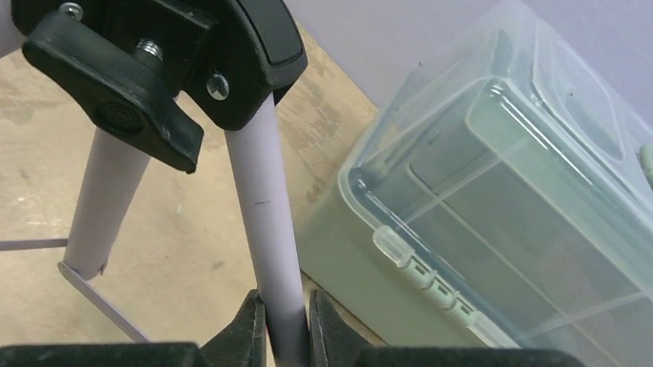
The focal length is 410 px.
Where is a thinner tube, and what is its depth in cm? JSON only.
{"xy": [255, 144], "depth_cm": 10.1}
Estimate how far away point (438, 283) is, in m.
0.256
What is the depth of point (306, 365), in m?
0.132
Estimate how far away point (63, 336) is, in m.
0.239
